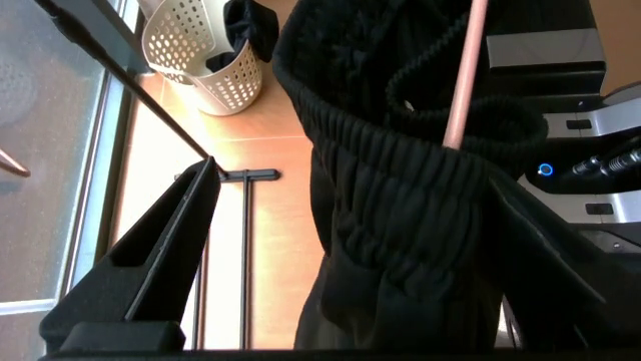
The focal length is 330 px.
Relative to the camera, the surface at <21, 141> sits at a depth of 101 cm.
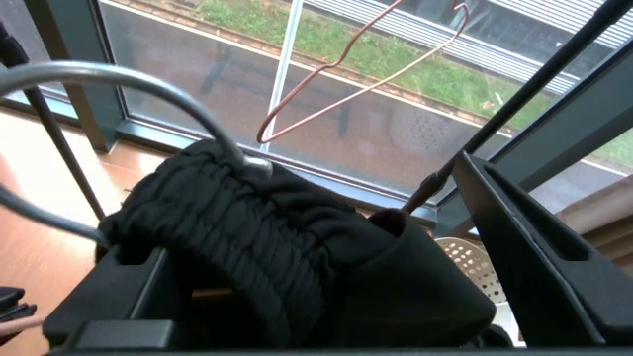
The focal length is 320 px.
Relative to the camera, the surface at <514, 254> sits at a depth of 10 cm.
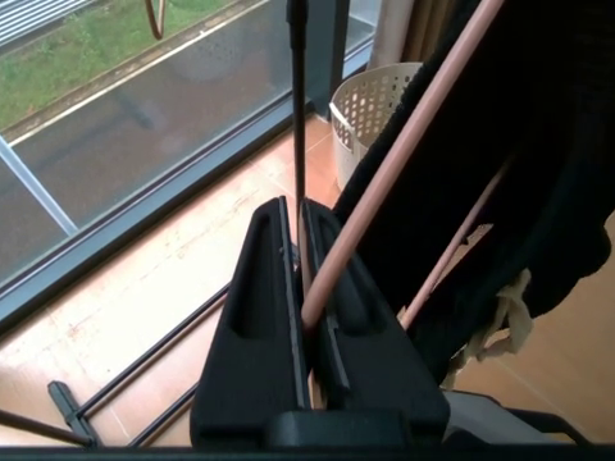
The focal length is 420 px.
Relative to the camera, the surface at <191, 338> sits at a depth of 115 cm.
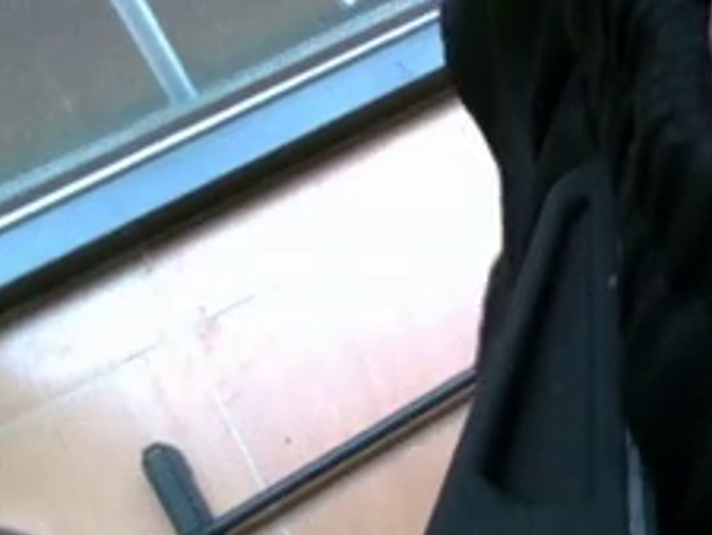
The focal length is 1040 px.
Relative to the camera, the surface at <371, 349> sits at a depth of 128 cm.
